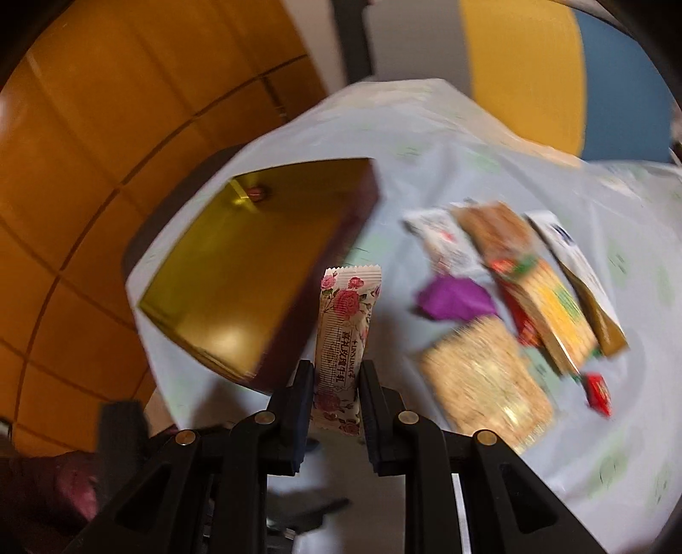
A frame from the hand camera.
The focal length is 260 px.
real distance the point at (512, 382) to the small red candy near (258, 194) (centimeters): 44
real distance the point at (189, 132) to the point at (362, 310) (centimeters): 108
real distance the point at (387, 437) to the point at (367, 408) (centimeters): 2
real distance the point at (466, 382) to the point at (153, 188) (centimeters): 106
